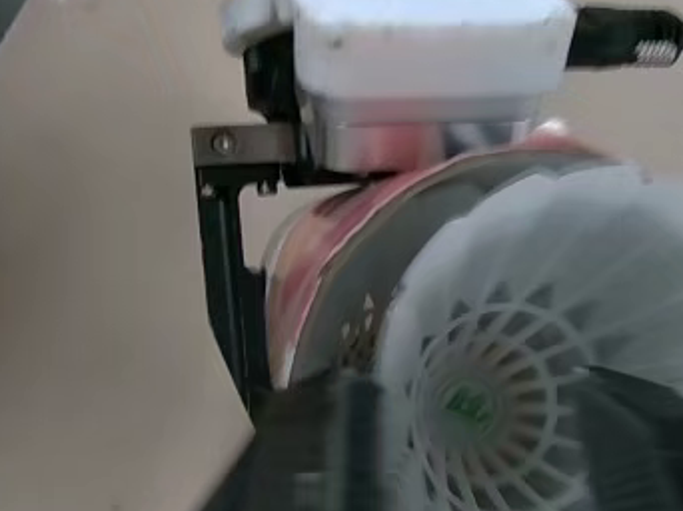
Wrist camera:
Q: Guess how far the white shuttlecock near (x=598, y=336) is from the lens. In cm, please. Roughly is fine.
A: 12
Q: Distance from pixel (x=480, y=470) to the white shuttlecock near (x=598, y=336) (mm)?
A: 28
